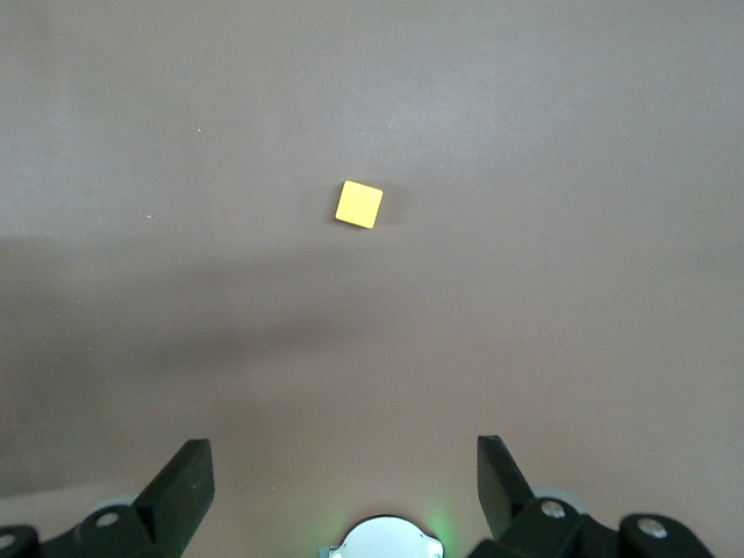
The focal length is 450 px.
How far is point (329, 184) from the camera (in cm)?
61.6
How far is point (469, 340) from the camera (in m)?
0.670
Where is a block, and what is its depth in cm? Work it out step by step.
Position in the image: (359, 204)
Endpoints: (339, 199), (379, 210)
Size in the image = sqrt((379 - 339)^2 + (210 - 199)^2) = 41 px
Real size: about 5.5 cm
Depth = focal length * real size / size in the image = 450 * 5.5 / 41 = 60.4 cm
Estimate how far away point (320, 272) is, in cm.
64.2
